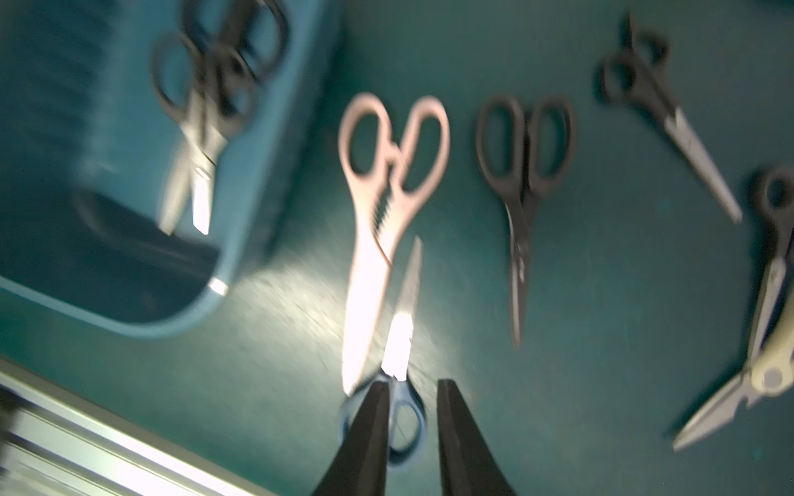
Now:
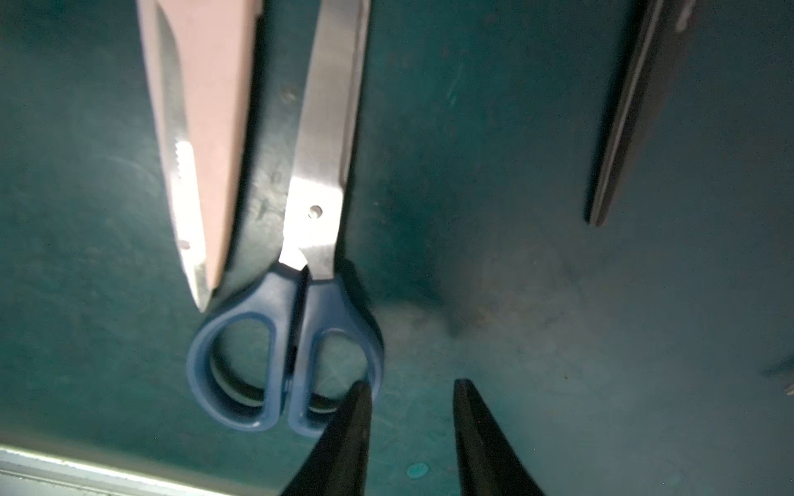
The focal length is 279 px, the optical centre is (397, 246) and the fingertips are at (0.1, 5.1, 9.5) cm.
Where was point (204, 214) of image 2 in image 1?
[358, 352]
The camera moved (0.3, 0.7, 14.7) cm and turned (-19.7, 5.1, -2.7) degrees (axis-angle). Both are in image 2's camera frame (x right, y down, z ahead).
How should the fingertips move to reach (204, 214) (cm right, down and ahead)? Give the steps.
Same point in image 1: (358, 352)
Lens distortion: small
With the camera's turn undone = (358, 352) rotated by (19.7, -5.1, 2.7) degrees = (333, 250)
Shift in x = 333 - 204 = 129 px
Pixels from centre = 333 - 397 = -64 px
Depth = (focal length × move right - pixels from centre × move ahead) / shift = (279 × 0.3 - (-64) × 14.7) / 129 = (83.7 - (-940.8)) / 129 = 1024.5 / 129 = 7.9 cm
Right of the camera = (x - centre x) × depth / focal length = (204 - 397) × 7.9 / 279 = -5.5 cm
Down from the camera = (y - centre y) × depth / focal length = (214 - 246) × 7.9 / 279 = -0.9 cm
From the fingertips = (right, down, depth) - fingertips = (-5.5, -0.9, 7.9) - (0.1, 5.1, 9.5) = (-5.6, -6.0, -1.6) cm
Between the fingers? no
